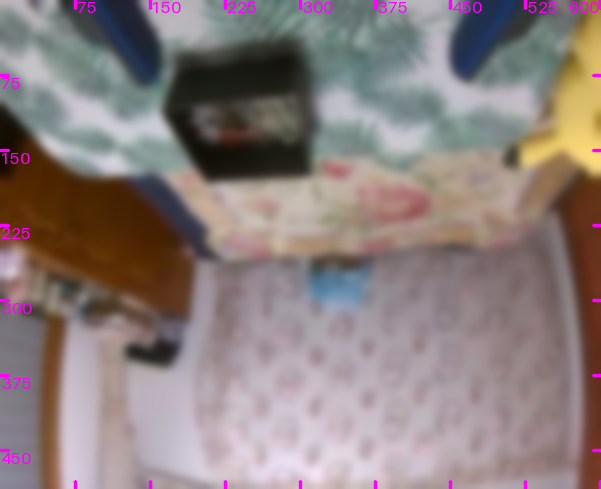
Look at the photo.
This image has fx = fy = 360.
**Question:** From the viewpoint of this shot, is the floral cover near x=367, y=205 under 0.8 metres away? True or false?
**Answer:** False.

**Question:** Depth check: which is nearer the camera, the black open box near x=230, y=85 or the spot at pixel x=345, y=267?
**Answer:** black open box near x=230, y=85

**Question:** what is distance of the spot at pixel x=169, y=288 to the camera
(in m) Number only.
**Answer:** 2.14

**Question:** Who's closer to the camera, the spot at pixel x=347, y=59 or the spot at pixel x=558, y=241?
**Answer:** spot at pixel x=347, y=59

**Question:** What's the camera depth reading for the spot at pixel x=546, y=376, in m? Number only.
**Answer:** 1.71

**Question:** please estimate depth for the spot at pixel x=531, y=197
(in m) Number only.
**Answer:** 1.02

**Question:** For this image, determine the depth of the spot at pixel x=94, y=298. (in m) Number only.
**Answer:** 1.72

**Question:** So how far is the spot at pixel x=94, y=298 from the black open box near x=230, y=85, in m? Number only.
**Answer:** 1.84

